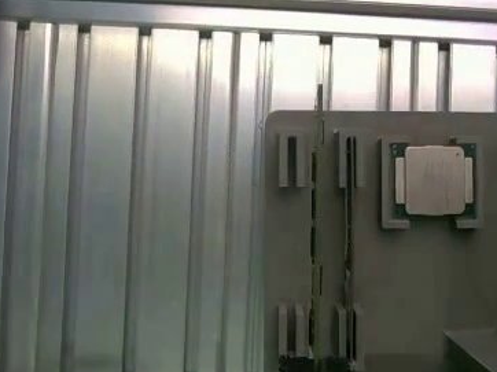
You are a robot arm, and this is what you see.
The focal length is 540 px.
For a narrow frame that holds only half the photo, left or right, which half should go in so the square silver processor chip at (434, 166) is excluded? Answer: left
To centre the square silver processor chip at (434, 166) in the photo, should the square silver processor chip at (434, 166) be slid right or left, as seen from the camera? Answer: left
